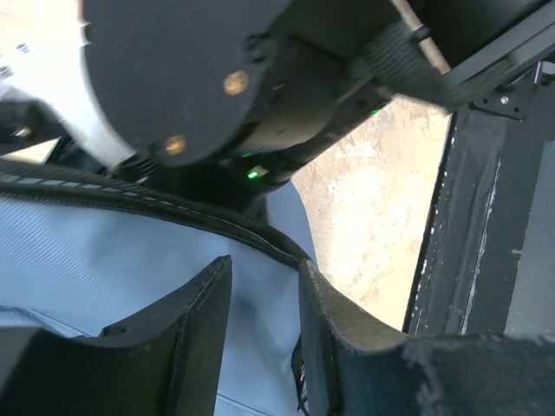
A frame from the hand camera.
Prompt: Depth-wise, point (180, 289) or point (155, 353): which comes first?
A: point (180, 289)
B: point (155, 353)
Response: B

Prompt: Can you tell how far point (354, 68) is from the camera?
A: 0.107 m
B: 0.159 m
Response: A

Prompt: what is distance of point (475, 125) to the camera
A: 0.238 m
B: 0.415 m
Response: B

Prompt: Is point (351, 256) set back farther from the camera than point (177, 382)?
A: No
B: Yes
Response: B

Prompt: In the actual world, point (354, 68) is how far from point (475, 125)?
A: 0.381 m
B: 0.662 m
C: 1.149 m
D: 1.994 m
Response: A

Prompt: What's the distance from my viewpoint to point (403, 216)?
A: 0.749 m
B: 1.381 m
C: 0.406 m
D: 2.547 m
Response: C

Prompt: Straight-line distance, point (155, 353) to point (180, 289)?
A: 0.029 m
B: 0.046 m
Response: B

